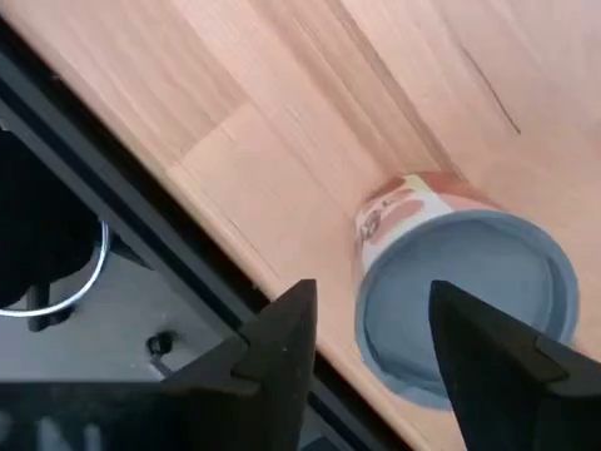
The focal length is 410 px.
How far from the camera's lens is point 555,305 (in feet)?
0.357

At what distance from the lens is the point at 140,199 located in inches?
6.51

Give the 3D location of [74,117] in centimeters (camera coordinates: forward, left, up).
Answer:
(15.8, 8.3, 4.0)

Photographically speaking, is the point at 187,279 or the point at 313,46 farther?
the point at 187,279

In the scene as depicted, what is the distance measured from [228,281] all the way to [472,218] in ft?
0.356

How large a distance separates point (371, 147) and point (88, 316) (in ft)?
2.081

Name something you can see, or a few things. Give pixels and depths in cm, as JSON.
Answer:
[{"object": "upright can", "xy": [410, 288], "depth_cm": 11.5}]

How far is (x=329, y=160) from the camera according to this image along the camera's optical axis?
0.515 feet

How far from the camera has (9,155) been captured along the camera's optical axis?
18.5 centimetres

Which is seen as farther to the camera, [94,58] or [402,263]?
[94,58]

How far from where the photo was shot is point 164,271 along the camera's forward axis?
17.7 centimetres

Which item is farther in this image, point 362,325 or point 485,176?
point 485,176

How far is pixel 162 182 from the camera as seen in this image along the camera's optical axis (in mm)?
167

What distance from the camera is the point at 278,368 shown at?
0.059m

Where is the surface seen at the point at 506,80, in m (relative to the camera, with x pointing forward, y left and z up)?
(0.140, -0.075, 0.053)

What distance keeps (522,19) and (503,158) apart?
0.049 m

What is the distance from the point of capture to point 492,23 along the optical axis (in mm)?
135

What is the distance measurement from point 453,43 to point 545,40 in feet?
0.107
